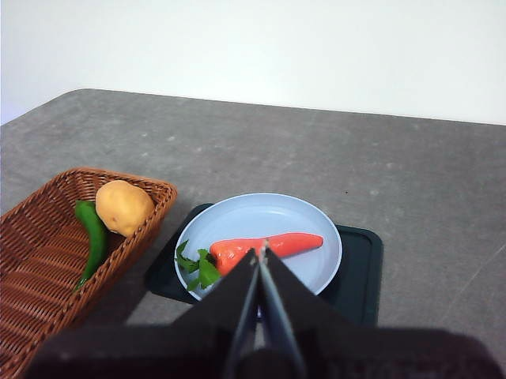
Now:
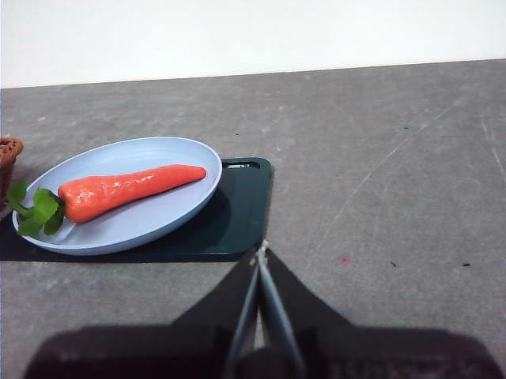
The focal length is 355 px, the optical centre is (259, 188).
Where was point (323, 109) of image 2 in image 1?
[432, 175]
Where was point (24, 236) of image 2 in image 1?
[189, 291]
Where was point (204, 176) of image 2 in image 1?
[322, 245]
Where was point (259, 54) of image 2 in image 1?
[370, 96]
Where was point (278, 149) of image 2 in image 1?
[387, 220]
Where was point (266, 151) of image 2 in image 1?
[374, 219]
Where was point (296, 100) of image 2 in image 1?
[404, 158]
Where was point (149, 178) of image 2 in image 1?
[280, 244]
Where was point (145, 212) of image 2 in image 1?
hidden
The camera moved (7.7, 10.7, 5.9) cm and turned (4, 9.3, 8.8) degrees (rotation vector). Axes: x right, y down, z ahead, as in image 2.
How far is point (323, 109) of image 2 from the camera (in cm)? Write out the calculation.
Same point in image 1: (432, 175)
Lens distortion: small
Corrected for the turn = (432, 175) rotated by (-4, -9.3, -8.8) degrees = (363, 179)
Shift in y = 179 - 109 = 70 px
Pixels from centre = 179 - 188 = -9 px
Depth = (focal length · move down - pixels from centre · move ahead) / shift = (355 · 10.7 - (-9) · 5.9) / 70 = (3798.5 - (-53.1)) / 70 = 3851.6 / 70 = 55.0 cm
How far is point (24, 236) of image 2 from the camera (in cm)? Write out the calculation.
Same point in image 1: (189, 291)
Lens distortion: small
Corrected for the turn = (189, 291) rotated by (-4, -9.3, -8.8) degrees = (144, 339)
Shift in x = 144 - 24 = 120 px
Pixels from centre = 144 - 259 = -115 px
Depth = (focal length · move right - pixels from centre · move ahead) / shift = (355 · 7.7 - (-115) · 5.9) / 120 = (2733.5 - (-678.5)) / 120 = 3412 / 120 = 28.4 cm
